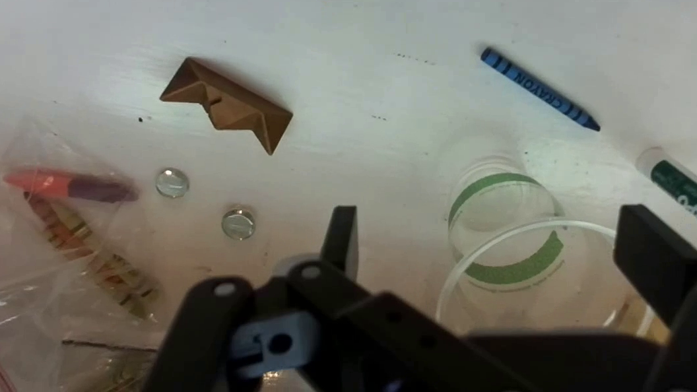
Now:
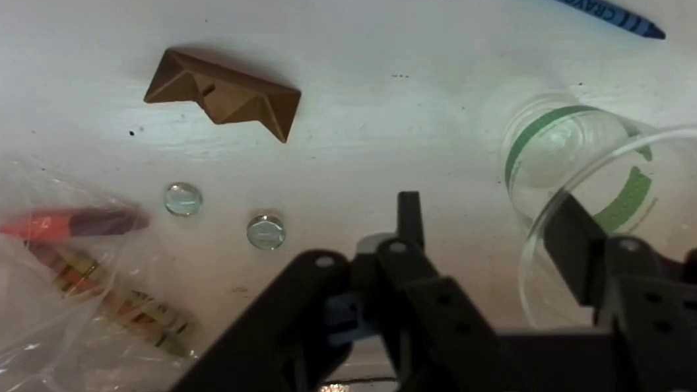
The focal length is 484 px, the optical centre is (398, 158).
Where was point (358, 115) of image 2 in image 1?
[337, 143]
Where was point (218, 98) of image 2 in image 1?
[222, 109]
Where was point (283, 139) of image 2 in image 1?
[270, 151]
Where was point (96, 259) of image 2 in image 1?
[86, 221]
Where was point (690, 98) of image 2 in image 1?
[613, 181]
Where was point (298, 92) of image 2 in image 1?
[290, 114]
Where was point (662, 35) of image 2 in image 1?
[597, 127]
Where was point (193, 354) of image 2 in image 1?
[152, 319]
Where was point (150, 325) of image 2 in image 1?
[120, 286]
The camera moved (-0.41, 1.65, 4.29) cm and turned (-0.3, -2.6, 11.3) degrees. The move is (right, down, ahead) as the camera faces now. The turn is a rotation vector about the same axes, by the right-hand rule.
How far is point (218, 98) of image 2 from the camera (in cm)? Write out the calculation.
Same point in image 1: (222, 109)
Lens distortion: small
Without the rotation = (222, 109) rotated by (0.3, 2.6, -11.3) degrees = (240, 140)
Parallax in y = 140 - 98 = 42 px
Pixels from centre = 140 - 158 = -18 px
Depth = (focal length · move down - pixels from centre · move ahead) / parallax = (484 · 1.65 - (-18) · 4.29) / 42 = (798.6 - (-77.22)) / 42 = 875.82 / 42 = 20.9 cm
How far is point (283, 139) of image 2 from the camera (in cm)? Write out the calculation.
Same point in image 1: (270, 151)
Lens distortion: small
Without the rotation = (270, 151) rotated by (0.3, 2.6, -11.3) degrees = (294, 171)
Parallax in y = 171 - 139 = 32 px
Pixels from centre = 171 - 158 = 13 px
Depth = (focal length · move down - pixels from centre · move ahead) / parallax = (484 · 1.65 - 13 · 4.29) / 32 = (798.6 - 55.77) / 32 = 742.83 / 32 = 23.2 cm
